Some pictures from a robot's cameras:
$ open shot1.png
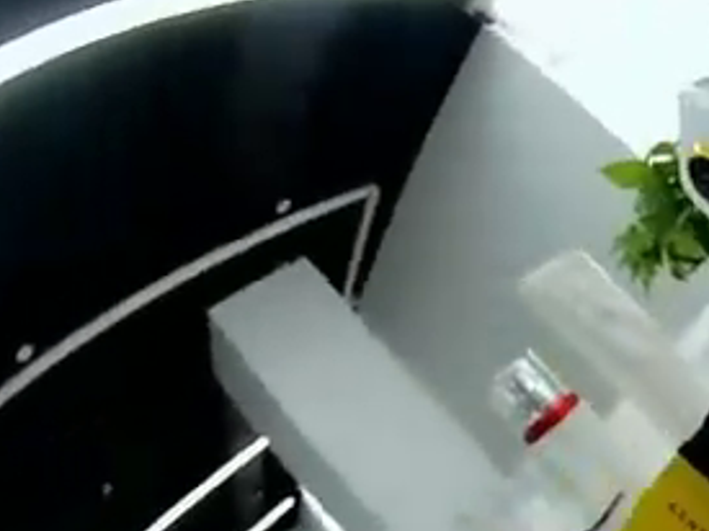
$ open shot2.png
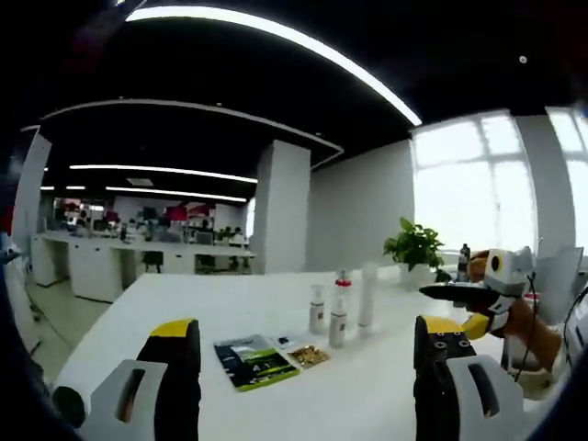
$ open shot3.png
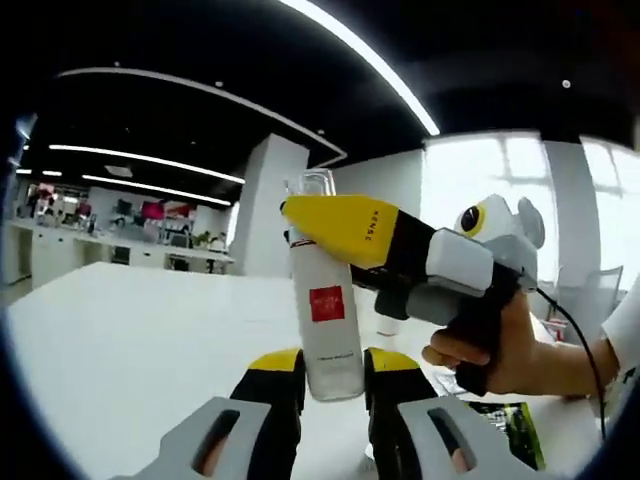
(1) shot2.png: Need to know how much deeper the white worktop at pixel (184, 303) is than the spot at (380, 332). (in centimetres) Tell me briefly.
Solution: Looks like 9cm.
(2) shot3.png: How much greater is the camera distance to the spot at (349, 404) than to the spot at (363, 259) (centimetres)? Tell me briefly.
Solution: Close to 8cm.
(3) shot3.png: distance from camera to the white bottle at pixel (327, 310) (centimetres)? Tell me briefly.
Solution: That's 9cm.
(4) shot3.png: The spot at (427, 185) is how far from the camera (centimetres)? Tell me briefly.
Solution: Approximately 238cm.
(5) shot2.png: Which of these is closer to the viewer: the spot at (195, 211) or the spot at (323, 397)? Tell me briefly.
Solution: The spot at (323, 397), by the look of it.
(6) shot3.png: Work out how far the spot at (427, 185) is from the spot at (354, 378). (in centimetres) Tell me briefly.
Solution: Approximately 275cm.
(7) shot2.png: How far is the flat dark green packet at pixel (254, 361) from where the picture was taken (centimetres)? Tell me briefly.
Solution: Roughly 30cm.
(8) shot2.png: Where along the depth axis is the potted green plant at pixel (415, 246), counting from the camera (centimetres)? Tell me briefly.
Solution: Depth: 91cm.
